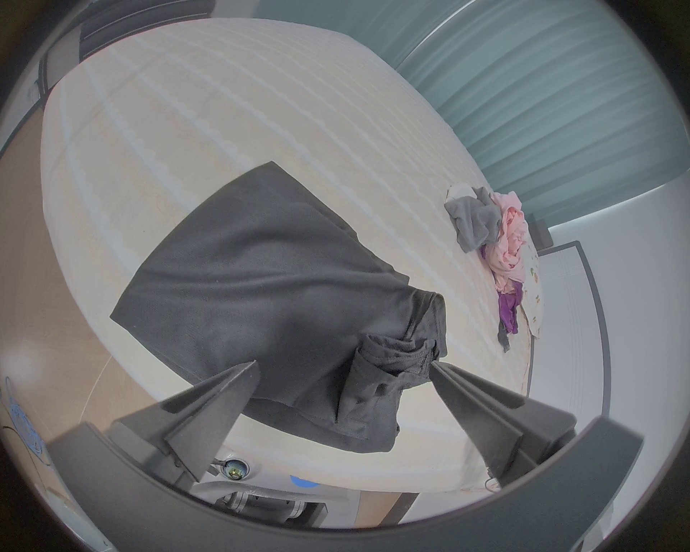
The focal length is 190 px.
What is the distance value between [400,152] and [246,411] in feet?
1.611

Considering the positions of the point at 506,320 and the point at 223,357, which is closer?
the point at 223,357

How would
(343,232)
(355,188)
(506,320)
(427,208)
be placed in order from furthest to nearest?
(506,320) > (427,208) > (355,188) > (343,232)

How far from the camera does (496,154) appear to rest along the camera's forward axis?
966 millimetres

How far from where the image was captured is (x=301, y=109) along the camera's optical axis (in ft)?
0.778

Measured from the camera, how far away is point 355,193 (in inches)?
9.84

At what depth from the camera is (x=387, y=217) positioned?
0.896 ft

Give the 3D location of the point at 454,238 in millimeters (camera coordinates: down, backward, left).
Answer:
(-85, -379, -248)

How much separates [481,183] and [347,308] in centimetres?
104.3

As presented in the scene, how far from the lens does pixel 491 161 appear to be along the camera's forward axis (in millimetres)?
1033

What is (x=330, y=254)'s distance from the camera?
183 mm

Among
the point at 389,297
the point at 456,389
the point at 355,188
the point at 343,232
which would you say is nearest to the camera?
the point at 456,389

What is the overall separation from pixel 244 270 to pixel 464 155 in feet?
3.614

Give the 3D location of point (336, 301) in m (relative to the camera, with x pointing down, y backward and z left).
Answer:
(0.024, -0.178, 0.007)

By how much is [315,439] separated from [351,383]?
0.240 ft

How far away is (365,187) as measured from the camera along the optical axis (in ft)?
0.866

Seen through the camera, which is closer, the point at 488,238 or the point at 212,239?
the point at 212,239

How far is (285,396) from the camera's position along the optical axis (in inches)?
5.38

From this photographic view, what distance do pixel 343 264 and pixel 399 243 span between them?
0.125 m

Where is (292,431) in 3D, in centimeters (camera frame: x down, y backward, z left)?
(14.3, -13.8, 4.7)

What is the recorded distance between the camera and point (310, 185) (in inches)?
8.44

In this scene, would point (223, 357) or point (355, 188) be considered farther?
point (355, 188)

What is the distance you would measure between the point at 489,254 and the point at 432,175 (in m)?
0.271
